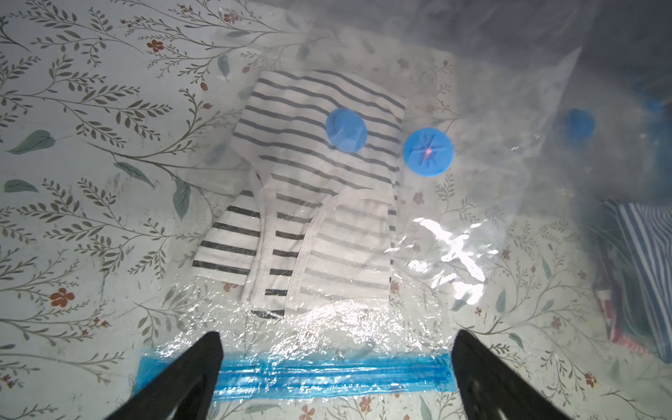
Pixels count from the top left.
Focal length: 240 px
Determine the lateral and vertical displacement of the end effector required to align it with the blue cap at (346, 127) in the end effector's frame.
Move 1.4 centimeters right and 4.0 centimeters up.
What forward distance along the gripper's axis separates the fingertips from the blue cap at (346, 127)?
Roughly 24.4 centimeters.
